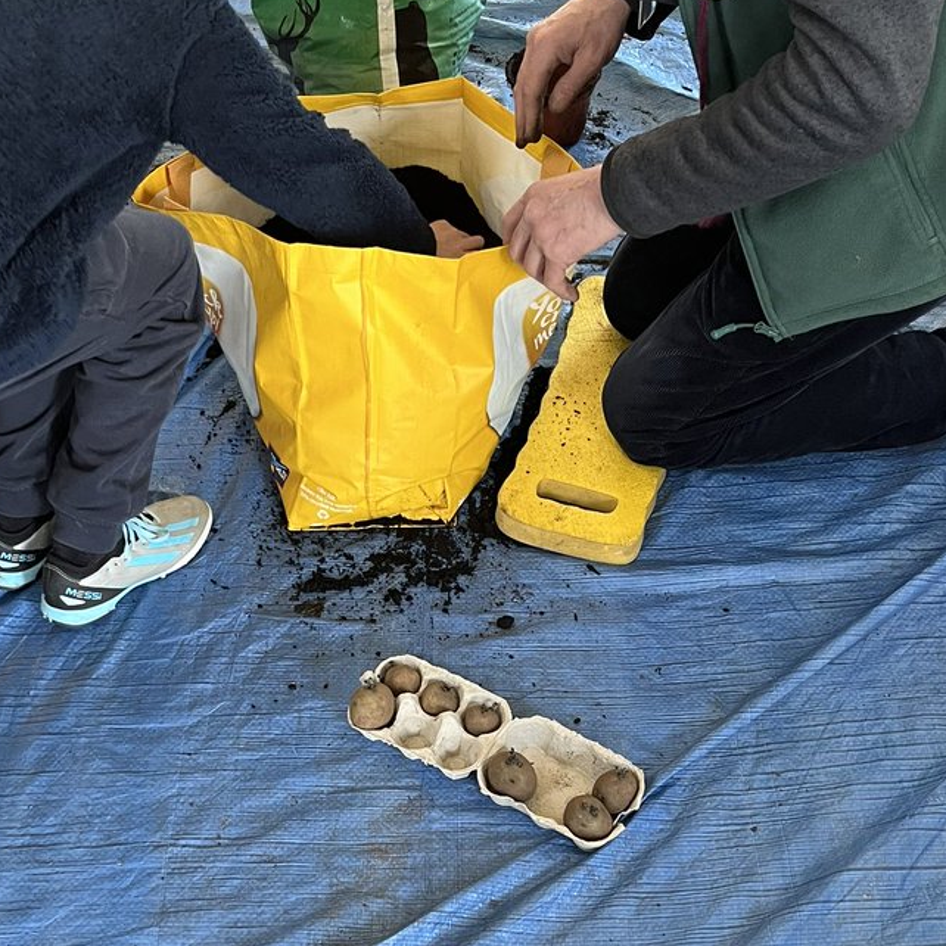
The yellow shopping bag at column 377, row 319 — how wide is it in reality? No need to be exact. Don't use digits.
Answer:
Thirty-nine centimetres.
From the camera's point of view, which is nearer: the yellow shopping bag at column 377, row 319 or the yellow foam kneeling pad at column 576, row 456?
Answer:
The yellow shopping bag.
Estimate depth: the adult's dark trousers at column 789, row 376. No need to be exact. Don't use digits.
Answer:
One hundred thirty-eight centimetres.
